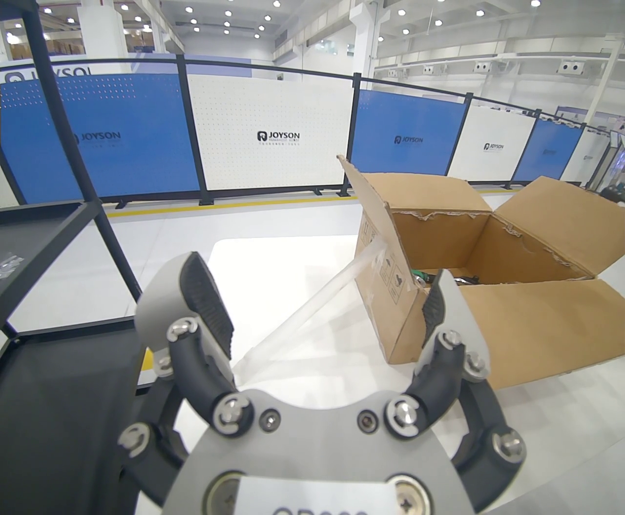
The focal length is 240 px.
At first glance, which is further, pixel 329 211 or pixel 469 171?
pixel 469 171

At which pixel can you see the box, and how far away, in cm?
[489, 293], 27.1 cm

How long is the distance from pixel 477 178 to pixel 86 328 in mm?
4028

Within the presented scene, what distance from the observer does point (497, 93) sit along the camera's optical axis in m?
4.443

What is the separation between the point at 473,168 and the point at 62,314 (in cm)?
415.9

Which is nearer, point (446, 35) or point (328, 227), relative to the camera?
point (328, 227)

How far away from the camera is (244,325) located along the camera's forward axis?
16.06 inches

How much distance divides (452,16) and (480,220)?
6.225 meters

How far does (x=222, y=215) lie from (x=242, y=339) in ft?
6.419

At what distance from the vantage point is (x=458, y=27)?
4.076 meters

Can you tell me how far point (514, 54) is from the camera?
13.710 ft

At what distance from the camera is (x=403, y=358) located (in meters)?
0.355

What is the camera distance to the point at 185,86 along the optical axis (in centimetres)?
174.6

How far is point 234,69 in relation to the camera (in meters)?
1.808

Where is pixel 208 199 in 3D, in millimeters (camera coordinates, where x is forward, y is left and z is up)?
(2304, 1087, 591)

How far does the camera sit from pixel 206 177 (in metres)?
2.189

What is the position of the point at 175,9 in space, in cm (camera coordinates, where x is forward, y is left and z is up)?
(297.3, 202.2, 352.5)
